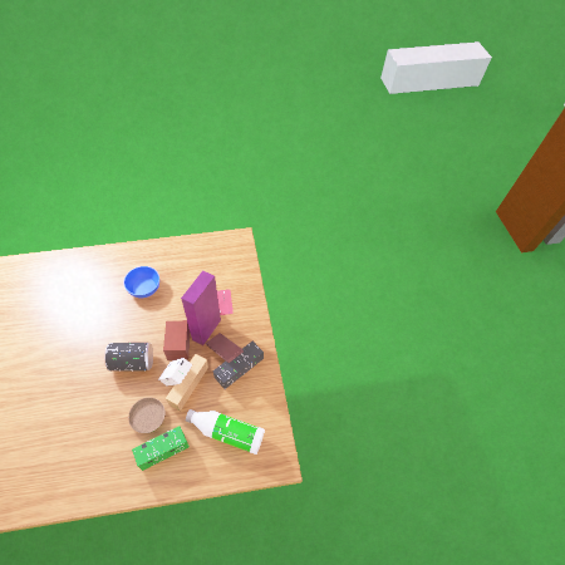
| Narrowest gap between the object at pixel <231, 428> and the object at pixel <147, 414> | 5.7 centimetres |
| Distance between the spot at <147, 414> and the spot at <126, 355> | 15.7 centimetres |
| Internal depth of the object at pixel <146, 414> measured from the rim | 1.2 centimetres |
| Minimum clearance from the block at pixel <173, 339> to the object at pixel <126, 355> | 3.6 centimetres |
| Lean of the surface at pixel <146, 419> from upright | 90 degrees |
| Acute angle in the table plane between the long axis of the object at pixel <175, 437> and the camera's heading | 56 degrees |
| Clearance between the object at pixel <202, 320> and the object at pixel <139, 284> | 17.1 centimetres |
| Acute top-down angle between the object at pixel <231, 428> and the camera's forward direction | 76 degrees |
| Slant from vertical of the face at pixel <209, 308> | 0 degrees |
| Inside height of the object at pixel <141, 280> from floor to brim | 3.6 centimetres |
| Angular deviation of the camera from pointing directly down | 35 degrees |
